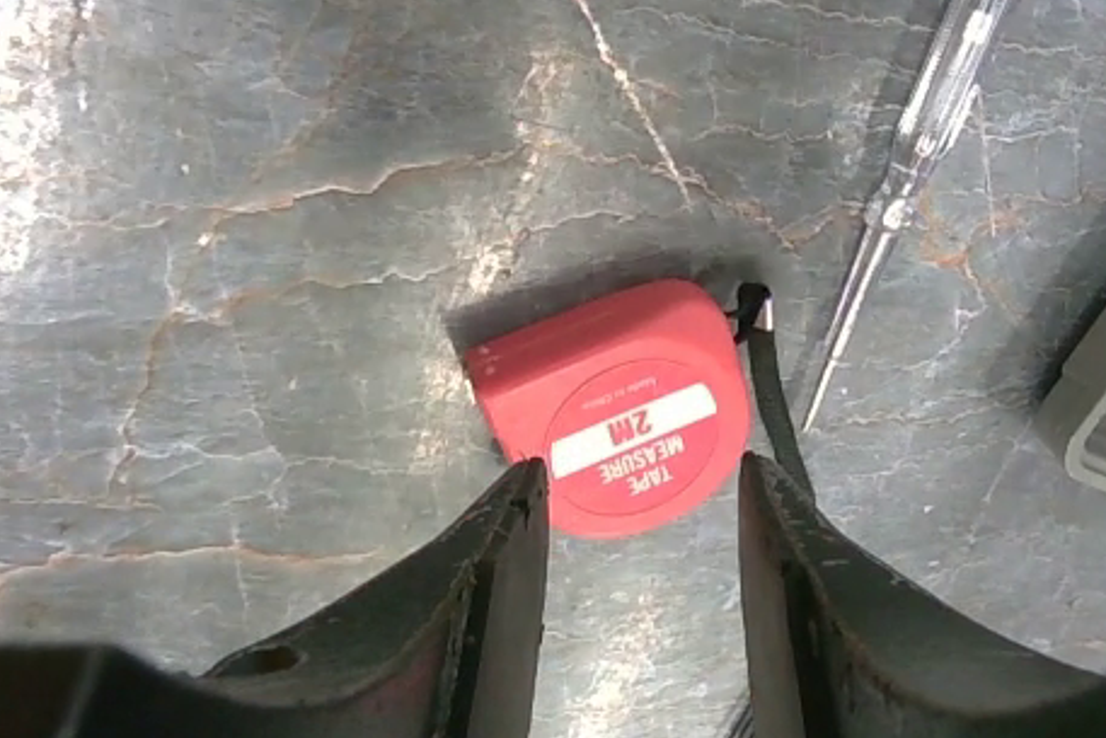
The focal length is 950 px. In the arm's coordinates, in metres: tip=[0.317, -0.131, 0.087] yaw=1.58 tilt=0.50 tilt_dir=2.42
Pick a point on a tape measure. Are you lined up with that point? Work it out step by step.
Tape measure: pixel (603, 410)
Spot straight below the gripper: (524, 293)
Error right in the image ≈ 0.012 m
Error up in the image ≈ -0.022 m
Image right, in the arm's axes = (cos(yaw), sin(yaw)) = (cos(1.58), sin(1.58)) = (-0.009, 1.000)
Image up, in the arm's axes = (-sin(yaw), cos(yaw)) = (-1.000, -0.009)
Move = error right × image right + error up × image up = 0.012 × (-0.009, 1.000) + (-0.022) × (-1.000, -0.009) = (0.022, 0.012) m
Target = tip + move = (0.317, -0.131) + (0.022, 0.012) = (0.339, -0.119) m
Distance to move = √(0.022² + 0.012²) = 0.025 m
Lined up (within 0.02 m)? 0.025 ≥ 0.02, so no
